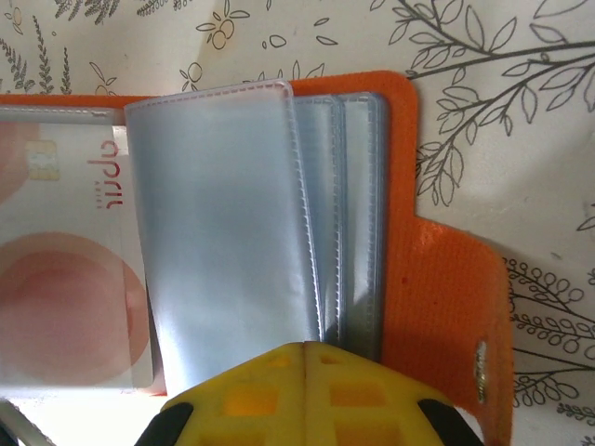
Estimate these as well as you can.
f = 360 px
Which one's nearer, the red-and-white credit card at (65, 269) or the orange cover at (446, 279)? It looks like the orange cover is nearer.
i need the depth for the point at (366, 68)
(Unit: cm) Approximately 7.9 centimetres.
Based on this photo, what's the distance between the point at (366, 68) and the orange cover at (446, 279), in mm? They're about 48 millimetres apart.
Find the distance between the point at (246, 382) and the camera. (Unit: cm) That's 7.1 centimetres.
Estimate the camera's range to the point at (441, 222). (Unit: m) Maybe 0.075 metres.
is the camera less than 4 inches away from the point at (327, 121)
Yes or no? yes
